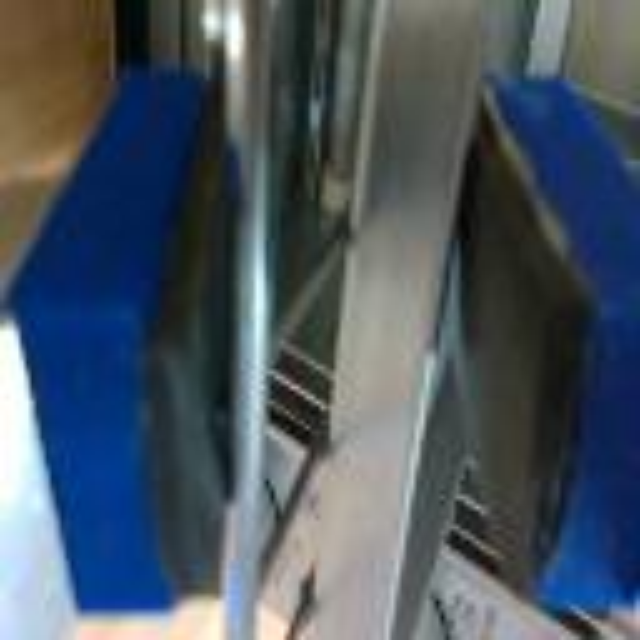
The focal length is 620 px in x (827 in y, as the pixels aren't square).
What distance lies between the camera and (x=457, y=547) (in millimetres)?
206

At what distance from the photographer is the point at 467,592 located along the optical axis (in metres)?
0.208

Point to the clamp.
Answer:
[352,352]

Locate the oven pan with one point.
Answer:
(387, 302)
